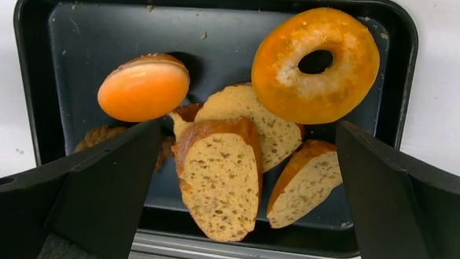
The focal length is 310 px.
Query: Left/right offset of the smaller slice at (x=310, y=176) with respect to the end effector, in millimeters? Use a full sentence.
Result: Measured sideways from the fingers, the position of the smaller slice at (x=310, y=176) is 48 millimeters to the right.
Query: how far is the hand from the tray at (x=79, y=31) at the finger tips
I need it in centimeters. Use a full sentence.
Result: Right now, the tray at (x=79, y=31) is 22.3 centimeters from the gripper tips.
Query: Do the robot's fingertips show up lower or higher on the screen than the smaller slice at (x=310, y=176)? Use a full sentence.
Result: In the image, the robot's fingertips appear higher than the smaller slice at (x=310, y=176).
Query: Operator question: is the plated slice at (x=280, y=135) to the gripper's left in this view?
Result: Nope
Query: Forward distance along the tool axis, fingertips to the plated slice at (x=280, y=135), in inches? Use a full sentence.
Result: The axial distance from the jaws to the plated slice at (x=280, y=135) is 2.3 inches.
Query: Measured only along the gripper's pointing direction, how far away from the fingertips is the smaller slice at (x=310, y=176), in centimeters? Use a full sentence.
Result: Projected onto the approach axis, the distance from the fingertips to the smaller slice at (x=310, y=176) comes to 2.7 centimeters.
